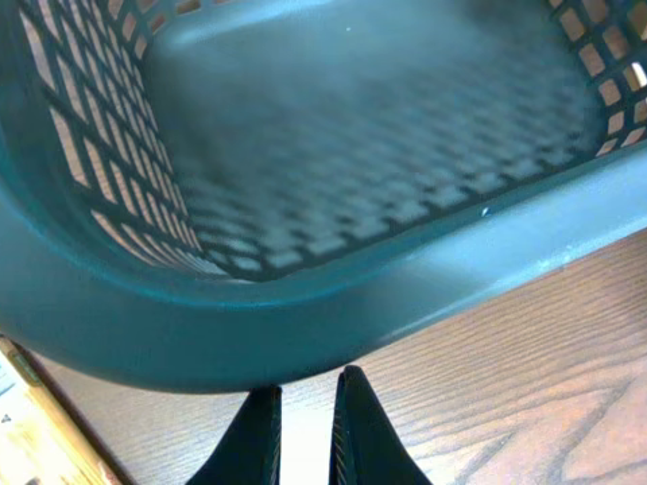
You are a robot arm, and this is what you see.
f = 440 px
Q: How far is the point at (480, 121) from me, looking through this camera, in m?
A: I'd say 0.388 m.
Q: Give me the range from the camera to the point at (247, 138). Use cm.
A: Looks like 35.4 cm.
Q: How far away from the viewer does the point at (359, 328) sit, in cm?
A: It's 8.7 cm away.
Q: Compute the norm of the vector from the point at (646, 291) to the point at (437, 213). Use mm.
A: ~212 mm
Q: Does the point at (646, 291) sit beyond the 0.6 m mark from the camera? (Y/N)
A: N
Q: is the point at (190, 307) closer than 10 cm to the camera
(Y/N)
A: Y
